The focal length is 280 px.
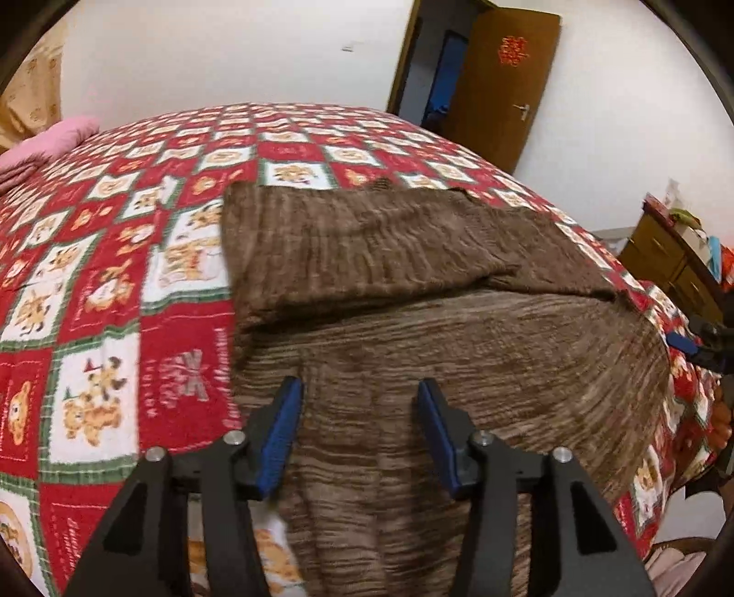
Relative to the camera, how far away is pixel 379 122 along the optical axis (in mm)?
685

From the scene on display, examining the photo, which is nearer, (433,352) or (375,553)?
(375,553)

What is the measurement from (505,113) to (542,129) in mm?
344

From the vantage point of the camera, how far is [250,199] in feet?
0.708

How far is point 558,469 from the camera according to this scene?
0.174ft

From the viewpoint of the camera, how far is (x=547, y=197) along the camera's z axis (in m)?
1.677

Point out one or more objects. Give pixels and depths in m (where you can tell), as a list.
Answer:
- brown knitted sweater [413, 285]: 0.178 m
- wooden dresser [675, 261]
- wooden door [499, 87]

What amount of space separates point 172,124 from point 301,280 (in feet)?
2.626

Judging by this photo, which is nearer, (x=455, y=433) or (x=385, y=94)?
(x=455, y=433)

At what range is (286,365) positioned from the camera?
0.414 feet

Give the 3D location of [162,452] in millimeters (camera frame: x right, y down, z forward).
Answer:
(-57, 40, 59)

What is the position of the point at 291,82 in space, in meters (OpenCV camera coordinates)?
(-0.467, -1.585, 1.410)

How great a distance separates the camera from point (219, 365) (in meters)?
0.123

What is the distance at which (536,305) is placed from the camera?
0.663 ft

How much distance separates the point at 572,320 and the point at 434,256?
0.468ft

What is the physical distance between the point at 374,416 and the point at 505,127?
253.7 cm

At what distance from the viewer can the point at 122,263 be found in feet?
0.528

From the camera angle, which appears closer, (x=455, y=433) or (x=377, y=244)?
(x=455, y=433)
